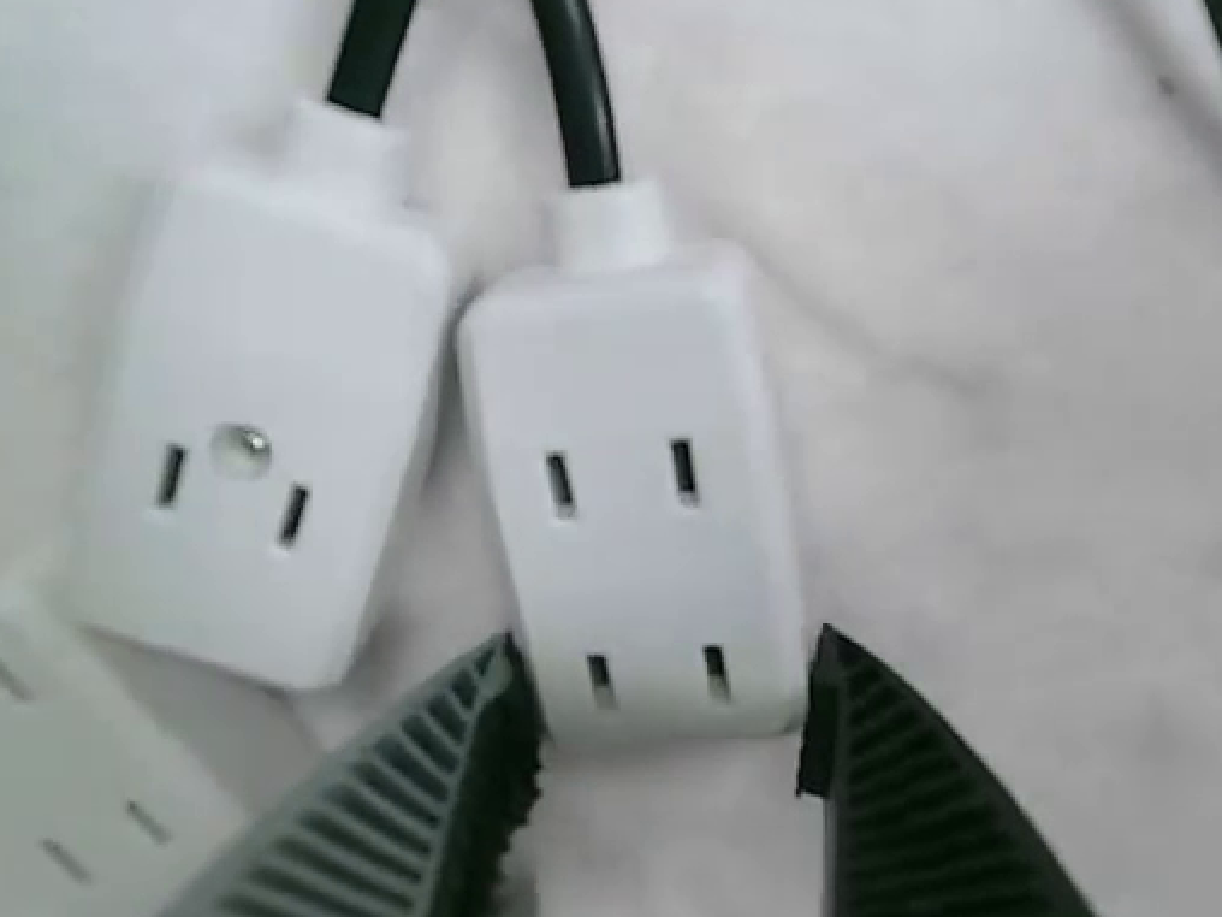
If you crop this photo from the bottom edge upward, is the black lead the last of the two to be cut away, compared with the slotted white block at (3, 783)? Yes
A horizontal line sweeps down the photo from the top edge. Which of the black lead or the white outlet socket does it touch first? The black lead
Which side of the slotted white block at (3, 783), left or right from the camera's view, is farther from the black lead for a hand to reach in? Left
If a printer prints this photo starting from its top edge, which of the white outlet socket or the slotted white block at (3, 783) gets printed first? The white outlet socket
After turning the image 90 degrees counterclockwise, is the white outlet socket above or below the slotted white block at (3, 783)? Above
